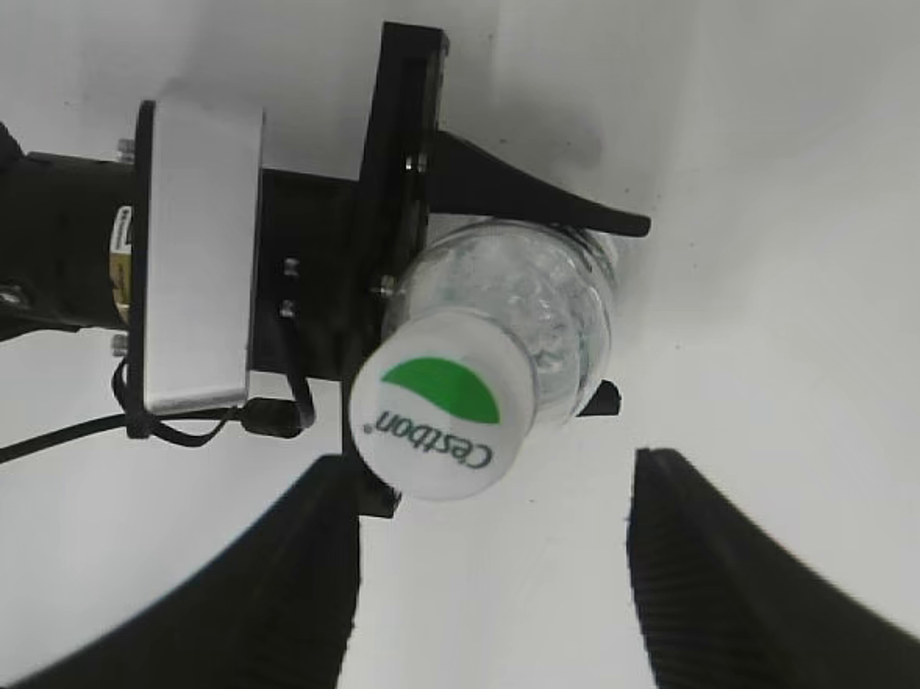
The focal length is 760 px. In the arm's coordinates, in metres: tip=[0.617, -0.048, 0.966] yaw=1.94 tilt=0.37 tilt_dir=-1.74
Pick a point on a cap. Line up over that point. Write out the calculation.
Cap: at (441, 403)
Where the gripper would land: (559, 418)
Offset right in the picture ~ -0.010 m
Offset up in the picture ~ 0.016 m
Picture right, in the arm's axes = (cos(yaw), sin(yaw)) = (cos(1.94), sin(1.94)) = (-0.361, 0.933)
Picture up, in the arm's axes = (-sin(yaw), cos(yaw)) = (-0.933, -0.361)
Move = offset right * picture right + offset up * picture up = -0.010 * (-0.361, 0.933) + 0.016 * (-0.933, -0.361) = (-0.011, -0.015) m
New position = tip + move = (0.617, -0.048) + (-0.011, -0.015) = (0.606, -0.063) m
Distance to move = sqrt((-0.011)**2 + (-0.015)**2) = 0.019 m
Lined up already (within 0.02 m)? 0.019 < 0.02, so yes
